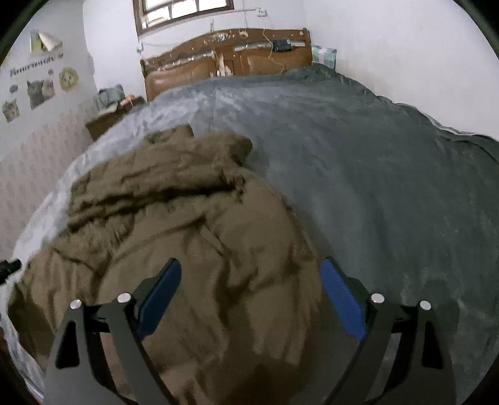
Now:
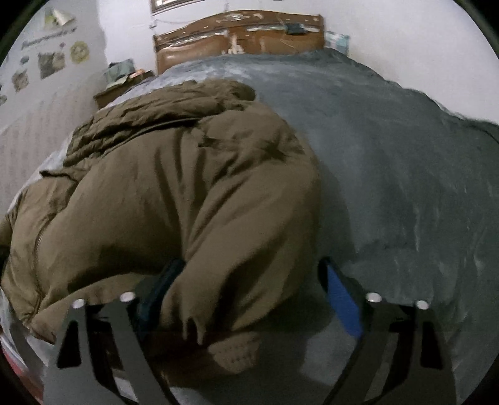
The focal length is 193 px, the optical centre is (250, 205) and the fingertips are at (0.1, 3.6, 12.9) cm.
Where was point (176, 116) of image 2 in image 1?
[179, 189]
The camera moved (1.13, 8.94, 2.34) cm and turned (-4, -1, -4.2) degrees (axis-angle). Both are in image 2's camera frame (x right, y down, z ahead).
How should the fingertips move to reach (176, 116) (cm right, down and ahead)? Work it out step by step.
Same point in image 1: (179, 189)
Lens distortion: too large to triangulate
Depth ≈ 27.0 cm
Right of the camera ≈ -11.8 cm
Down from the camera ≈ -14.4 cm
Offset = (right, down, depth) − fingertips = (-11.8, -14.4, 27.0) − (0.1, 3.6, 12.9) = (-11.9, -18.0, 14.1) cm
Between the fingers? no
